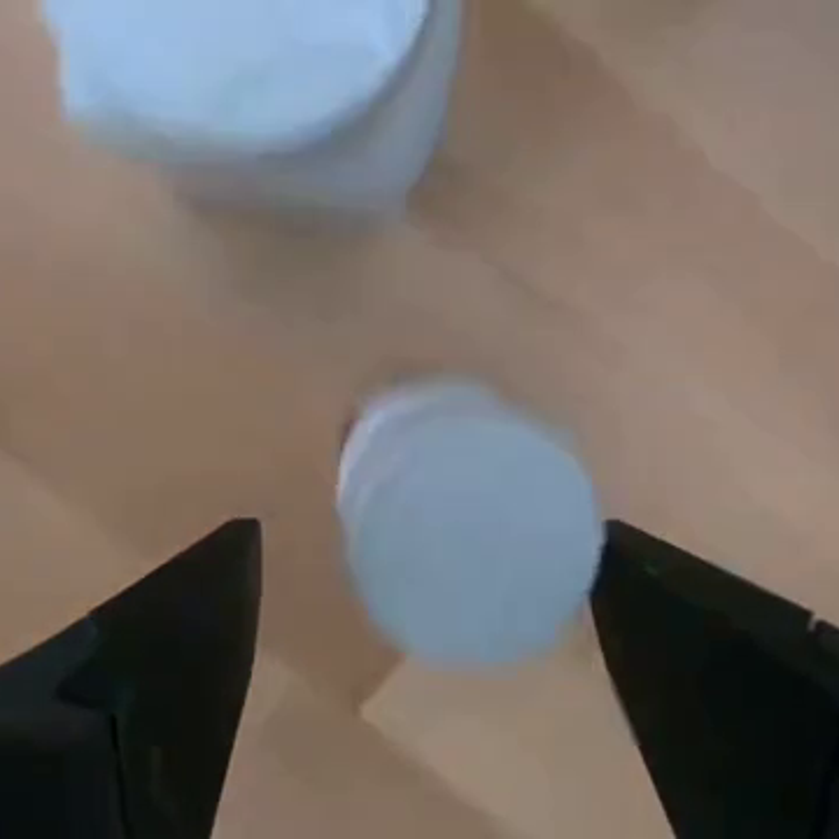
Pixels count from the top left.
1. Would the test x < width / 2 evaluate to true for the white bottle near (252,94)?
Yes.
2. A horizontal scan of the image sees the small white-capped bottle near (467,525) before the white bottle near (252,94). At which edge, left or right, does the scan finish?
Left.
